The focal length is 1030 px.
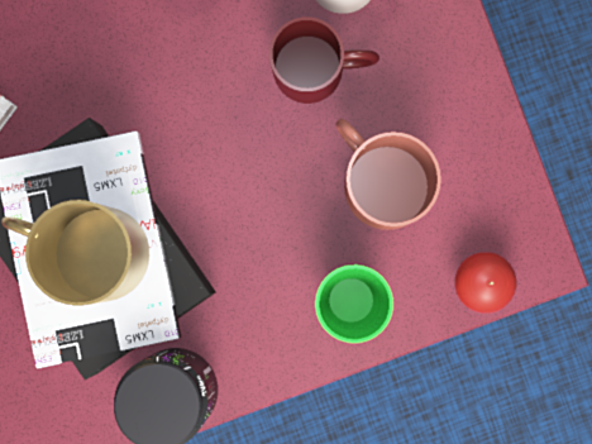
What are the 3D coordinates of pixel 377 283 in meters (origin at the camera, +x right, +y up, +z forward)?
(0.080, -0.061, 1.001)

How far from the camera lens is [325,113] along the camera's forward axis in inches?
42.56

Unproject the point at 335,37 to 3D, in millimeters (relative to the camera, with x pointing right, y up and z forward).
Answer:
(39, 181, 1011)

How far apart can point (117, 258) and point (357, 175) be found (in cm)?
26.6

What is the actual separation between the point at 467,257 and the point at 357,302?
12.5 cm

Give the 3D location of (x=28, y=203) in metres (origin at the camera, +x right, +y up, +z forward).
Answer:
(-0.259, 0.018, 1.006)

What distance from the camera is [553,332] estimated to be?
65.59 inches

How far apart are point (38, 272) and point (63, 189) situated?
0.128 metres

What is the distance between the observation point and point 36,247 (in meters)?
0.906

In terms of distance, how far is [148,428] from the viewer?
94.6 cm

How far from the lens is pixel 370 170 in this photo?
107.3cm

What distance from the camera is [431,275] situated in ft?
3.514

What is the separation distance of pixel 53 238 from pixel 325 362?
1.010 ft

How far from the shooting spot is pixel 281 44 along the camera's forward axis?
1.061 m

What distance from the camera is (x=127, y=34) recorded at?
108.9cm

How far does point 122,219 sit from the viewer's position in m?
0.899
